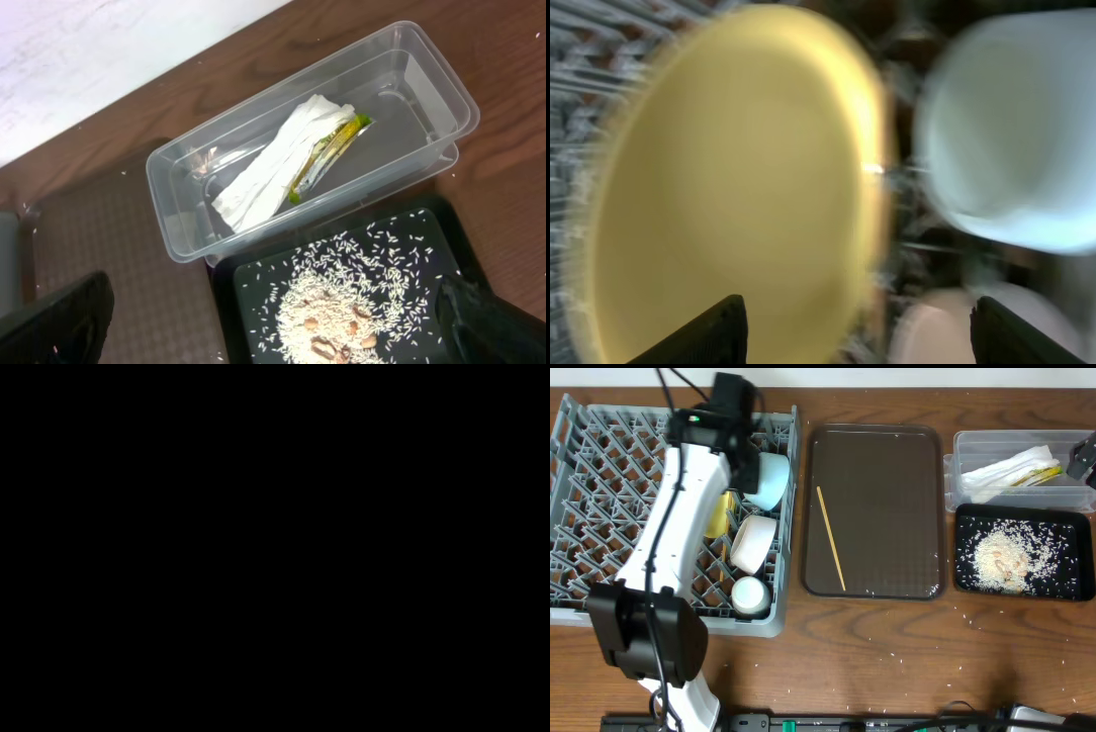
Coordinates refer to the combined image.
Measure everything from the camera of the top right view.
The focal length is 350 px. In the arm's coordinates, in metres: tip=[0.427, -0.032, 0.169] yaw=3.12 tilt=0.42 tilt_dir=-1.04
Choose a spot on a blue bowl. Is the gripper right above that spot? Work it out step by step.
Blue bowl: at (1048, 138)
Going straight down, the gripper lands at: (909, 219)
Offset right in the picture ≈ 0.062 m
Offset up in the picture ≈ 0.051 m
Picture right, in the arm's axes = (cos(yaw), sin(yaw)) = (cos(3.12), sin(3.12)) = (-1.000, 0.022)
Picture up, in the arm's axes = (-sin(yaw), cos(yaw)) = (-0.022, -1.000)
Move = offset right × picture right + offset up × picture up = 0.062 × (-1.000, 0.022) + 0.051 × (-0.022, -1.000) = (-0.063, -0.050) m
New position = tip + move = (0.427, -0.032) + (-0.063, -0.050) = (0.364, -0.082) m
Distance to move = √((-0.063)² + (-0.050)²) = 0.080 m
Lined up (within 0.02 m)? 0.080 ≥ 0.02, so no
